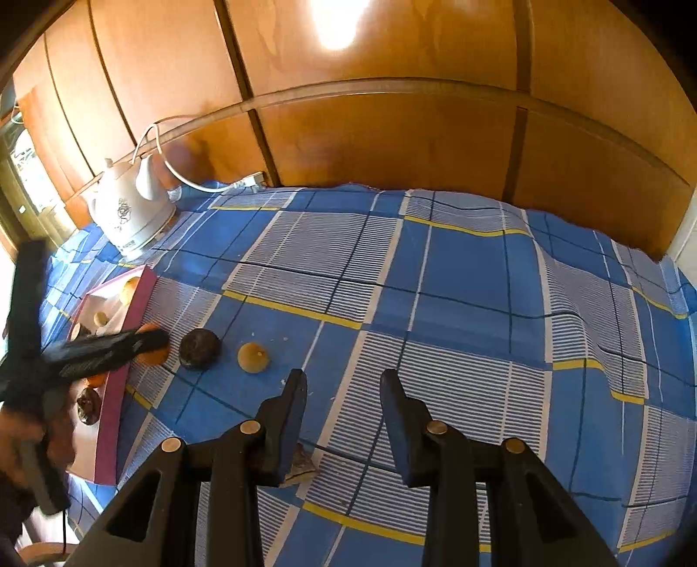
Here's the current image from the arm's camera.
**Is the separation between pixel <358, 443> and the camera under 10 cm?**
No.

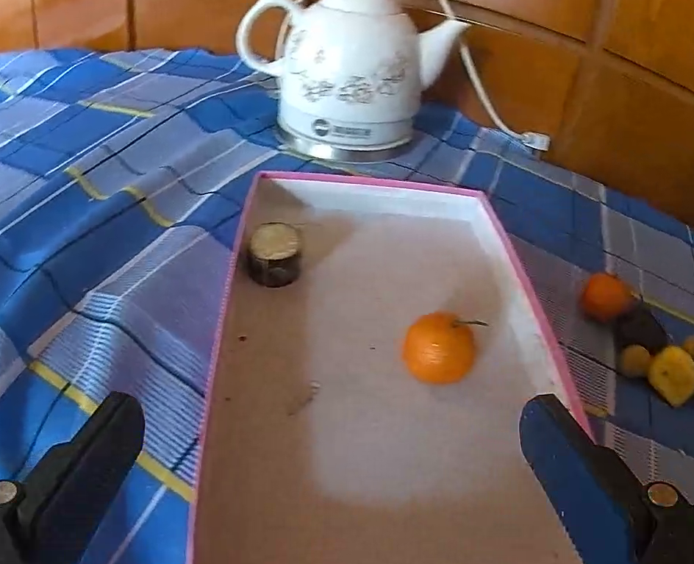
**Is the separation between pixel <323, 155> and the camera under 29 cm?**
No.

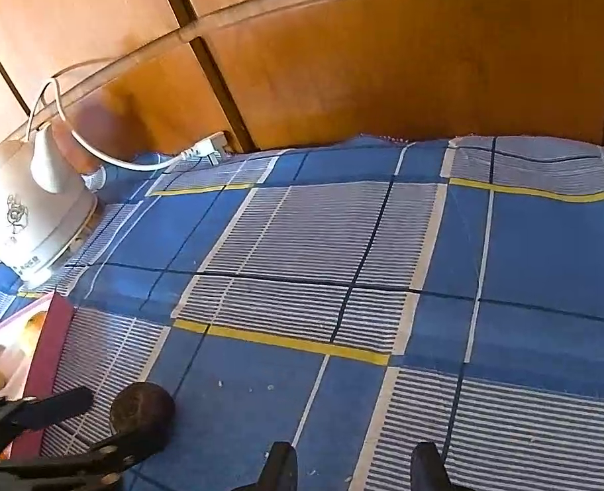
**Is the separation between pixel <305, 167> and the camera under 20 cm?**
No.

